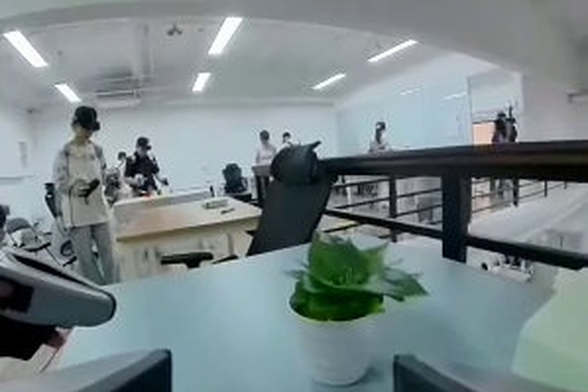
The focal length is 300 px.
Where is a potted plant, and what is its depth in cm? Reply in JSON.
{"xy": [349, 282], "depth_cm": 29.9}
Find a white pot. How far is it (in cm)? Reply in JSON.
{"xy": [335, 347], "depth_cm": 29.2}
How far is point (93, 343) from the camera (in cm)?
41.8
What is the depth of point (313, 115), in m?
6.405
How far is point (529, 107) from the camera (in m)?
3.827
